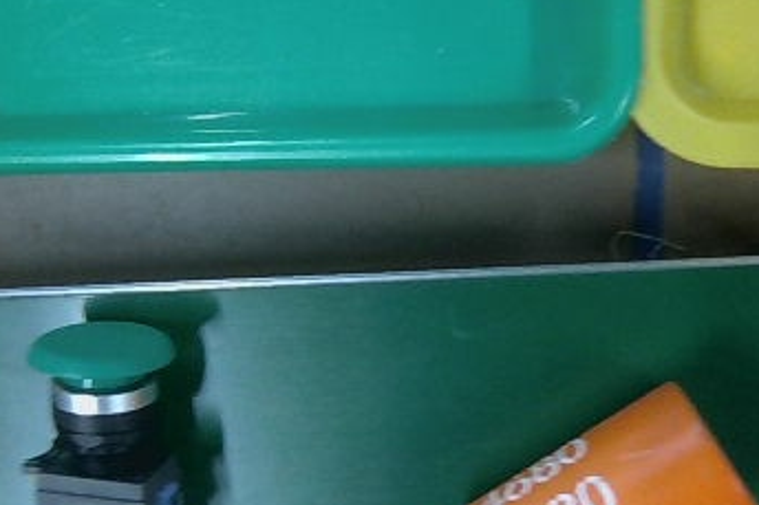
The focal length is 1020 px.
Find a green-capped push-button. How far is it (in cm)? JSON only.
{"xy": [95, 356], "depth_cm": 28.9}
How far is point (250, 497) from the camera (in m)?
0.314
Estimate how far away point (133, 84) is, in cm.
35.7
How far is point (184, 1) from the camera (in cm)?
35.1
